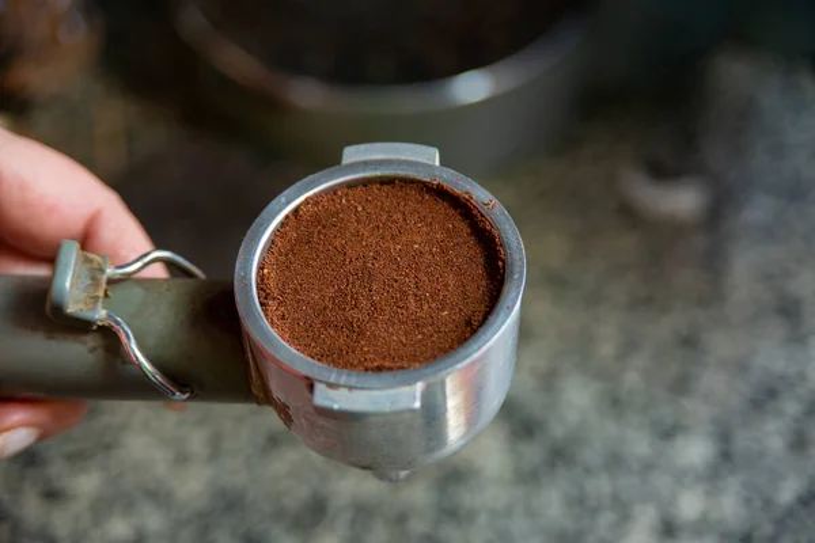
real length of the spring clip on handle @ (91,295)?
5 centimetres
will need to grip the brown coffee powder @ (381,276), how wide is it
6 centimetres
Is the spring clip on handle @ (91,295) small enough across to fit a 4 centimetres opening?
yes
How far from the camera would you say the spring clip on handle @ (91,295) is?
33 centimetres
